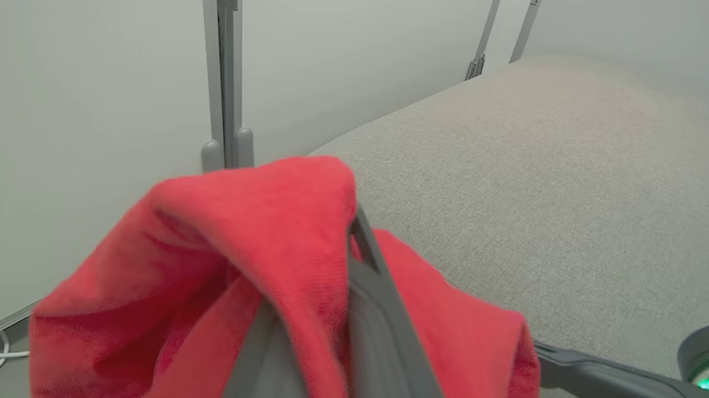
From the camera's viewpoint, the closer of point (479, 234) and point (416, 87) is point (479, 234).
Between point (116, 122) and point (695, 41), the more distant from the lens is point (695, 41).
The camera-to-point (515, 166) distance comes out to 55.7 cm.
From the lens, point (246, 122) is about 81.0 cm away.
